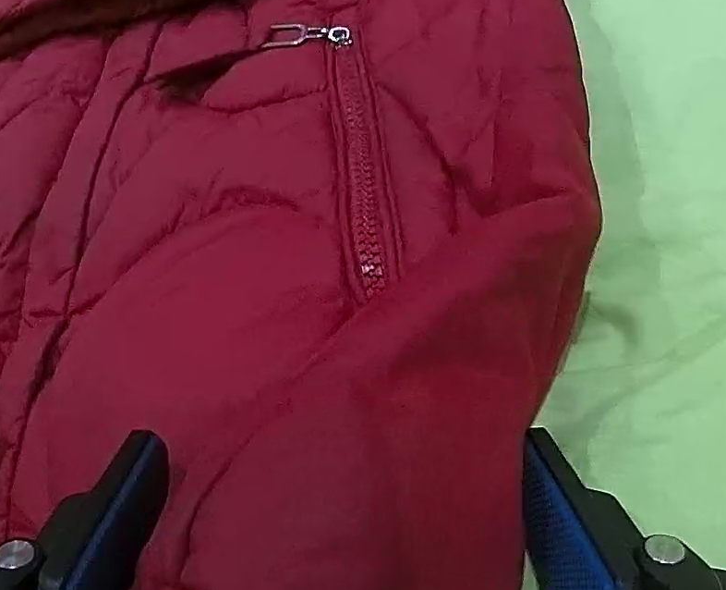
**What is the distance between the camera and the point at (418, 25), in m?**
~0.201 m.

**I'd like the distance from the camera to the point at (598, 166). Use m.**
~0.179 m.

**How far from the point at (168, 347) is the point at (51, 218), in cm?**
~10.5 cm.

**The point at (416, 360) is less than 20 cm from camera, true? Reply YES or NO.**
YES.

